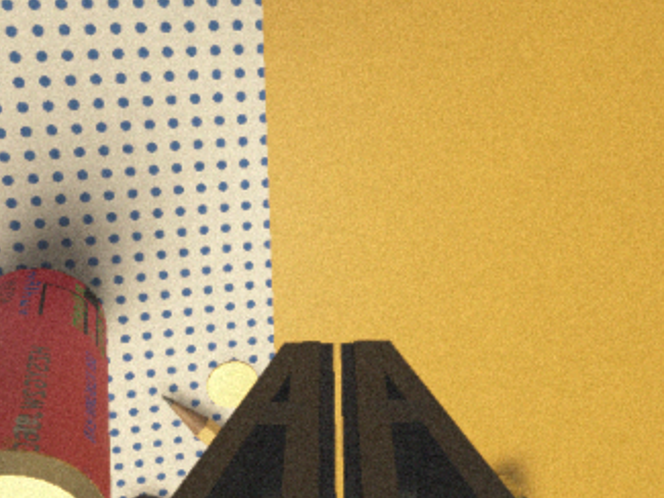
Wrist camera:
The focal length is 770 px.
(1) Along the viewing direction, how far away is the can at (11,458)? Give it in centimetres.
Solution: Along the camera's viewing axis, the can at (11,458) is 18.6 cm out.
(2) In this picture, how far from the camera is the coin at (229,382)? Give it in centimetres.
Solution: From the viewpoint of this photo, the coin at (229,382) is 34.2 cm away.
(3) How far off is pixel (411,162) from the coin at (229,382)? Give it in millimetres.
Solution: The distance separating the coin at (229,382) and pixel (411,162) is roughly 126 mm.
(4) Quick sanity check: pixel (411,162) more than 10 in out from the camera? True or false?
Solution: True
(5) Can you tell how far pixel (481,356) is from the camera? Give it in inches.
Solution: Pixel (481,356) is at a depth of 15.0 in.
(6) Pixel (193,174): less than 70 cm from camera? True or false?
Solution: True
